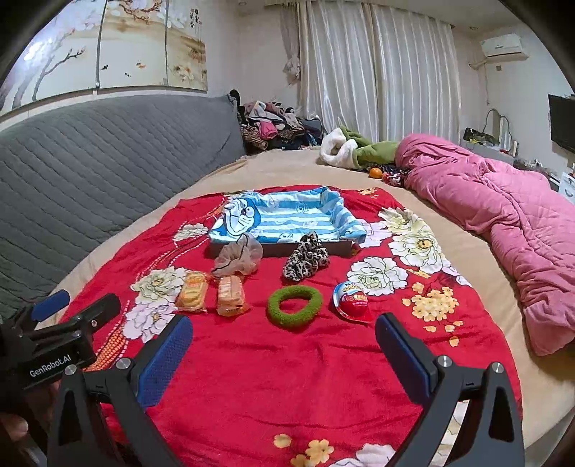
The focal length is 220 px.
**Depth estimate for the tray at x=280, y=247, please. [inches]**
18 in

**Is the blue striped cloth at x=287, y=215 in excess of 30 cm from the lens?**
yep

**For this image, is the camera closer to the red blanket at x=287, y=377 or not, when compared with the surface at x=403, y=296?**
yep

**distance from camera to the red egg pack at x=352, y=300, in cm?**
29 cm

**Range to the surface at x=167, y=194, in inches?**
37 in

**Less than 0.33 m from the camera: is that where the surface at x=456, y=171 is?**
nope

